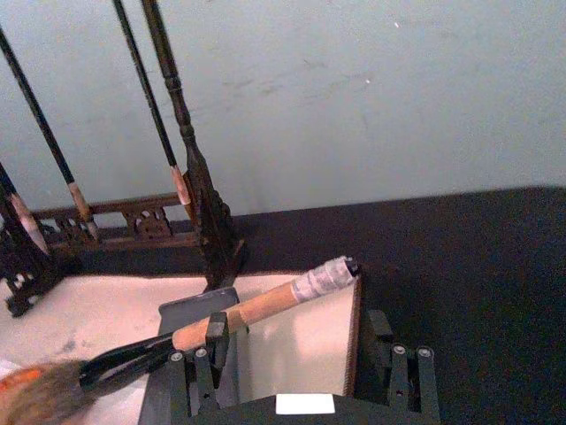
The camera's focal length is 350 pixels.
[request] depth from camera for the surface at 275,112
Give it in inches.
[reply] approximately 17.6 in
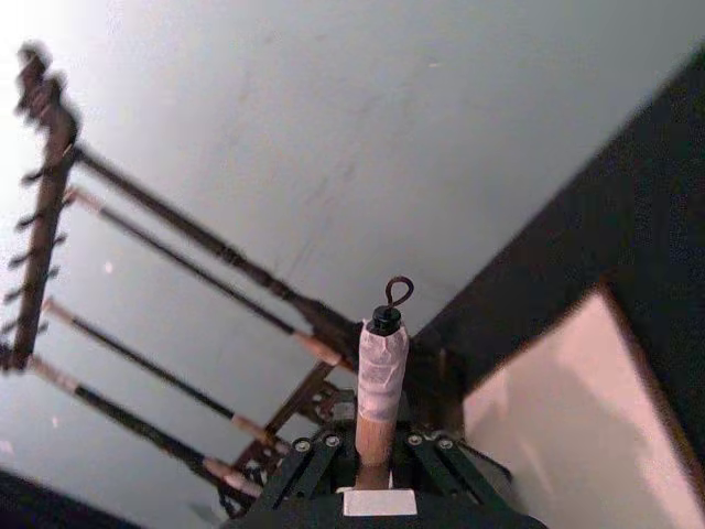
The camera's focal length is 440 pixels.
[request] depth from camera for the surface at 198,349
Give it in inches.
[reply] approximately 23.8 in
